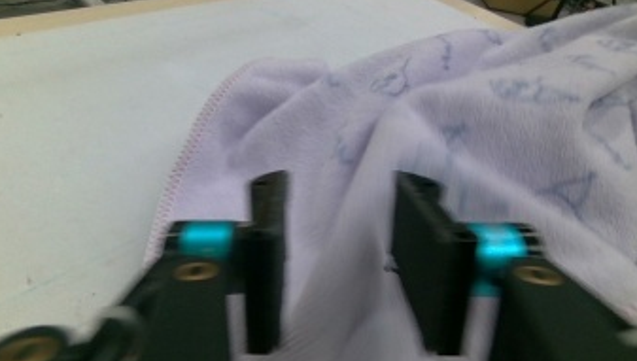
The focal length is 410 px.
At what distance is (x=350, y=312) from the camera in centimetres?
11.5

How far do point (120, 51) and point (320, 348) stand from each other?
25.4 cm

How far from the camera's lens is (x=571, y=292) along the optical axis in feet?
0.22

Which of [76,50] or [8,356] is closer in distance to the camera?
[8,356]

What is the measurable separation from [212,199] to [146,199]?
3.3cm

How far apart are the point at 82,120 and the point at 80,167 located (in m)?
0.04

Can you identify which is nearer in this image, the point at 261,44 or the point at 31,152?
the point at 31,152

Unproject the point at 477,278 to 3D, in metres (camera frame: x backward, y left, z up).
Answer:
(-0.078, -0.030, -0.018)

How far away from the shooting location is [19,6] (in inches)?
63.91

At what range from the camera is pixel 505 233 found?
81 millimetres

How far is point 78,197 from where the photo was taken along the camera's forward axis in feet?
0.59

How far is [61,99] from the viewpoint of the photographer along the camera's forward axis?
0.23m

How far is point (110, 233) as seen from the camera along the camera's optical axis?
169 mm

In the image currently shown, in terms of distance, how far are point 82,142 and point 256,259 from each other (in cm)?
17.1

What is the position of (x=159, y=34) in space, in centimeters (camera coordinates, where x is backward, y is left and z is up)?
(-30.3, 11.9, 10.9)

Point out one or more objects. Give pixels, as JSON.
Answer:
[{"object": "towel", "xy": [513, 121]}]

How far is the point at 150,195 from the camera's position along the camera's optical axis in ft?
0.62

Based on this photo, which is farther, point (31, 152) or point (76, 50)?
point (76, 50)
